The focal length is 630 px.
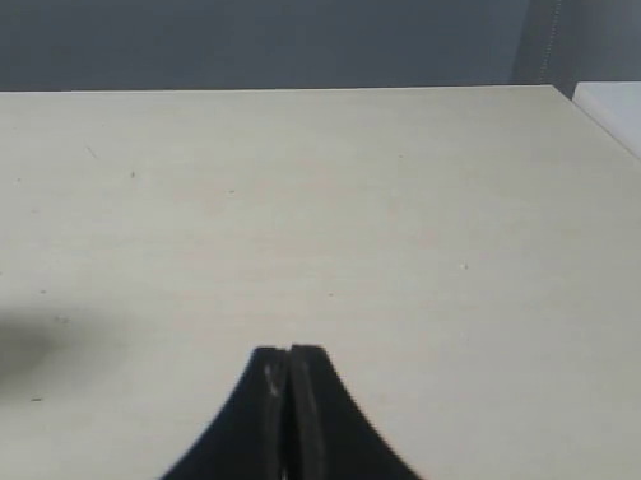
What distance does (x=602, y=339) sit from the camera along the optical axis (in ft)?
1.256

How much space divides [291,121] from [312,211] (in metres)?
0.159

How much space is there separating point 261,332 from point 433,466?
0.399 ft

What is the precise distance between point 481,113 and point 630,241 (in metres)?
0.221

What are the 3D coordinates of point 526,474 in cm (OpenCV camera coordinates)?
(9.7, 11.0, 30.5)

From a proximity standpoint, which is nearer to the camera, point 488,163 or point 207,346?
point 207,346

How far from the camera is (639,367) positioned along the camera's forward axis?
366 mm

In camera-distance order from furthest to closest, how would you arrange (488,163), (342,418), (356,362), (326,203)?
(488,163) → (326,203) → (356,362) → (342,418)

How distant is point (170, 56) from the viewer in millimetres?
878

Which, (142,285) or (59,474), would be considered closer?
(59,474)

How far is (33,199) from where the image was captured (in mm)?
474

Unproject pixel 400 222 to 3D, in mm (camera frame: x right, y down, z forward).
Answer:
(60, -13, 473)

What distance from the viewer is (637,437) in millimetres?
327

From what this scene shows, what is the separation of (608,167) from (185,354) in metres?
0.404

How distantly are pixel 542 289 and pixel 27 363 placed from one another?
0.315 meters

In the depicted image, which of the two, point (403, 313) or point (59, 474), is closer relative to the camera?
point (59, 474)

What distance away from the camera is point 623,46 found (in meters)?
0.940

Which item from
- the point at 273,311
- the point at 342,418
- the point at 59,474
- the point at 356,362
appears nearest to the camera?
the point at 342,418

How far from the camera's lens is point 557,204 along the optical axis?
50.4 centimetres

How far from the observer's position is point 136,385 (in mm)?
334

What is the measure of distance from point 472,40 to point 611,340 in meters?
0.668

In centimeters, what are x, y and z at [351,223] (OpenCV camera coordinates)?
(2.3, -1.2, 46.8)

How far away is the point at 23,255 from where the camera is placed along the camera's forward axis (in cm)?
41.9
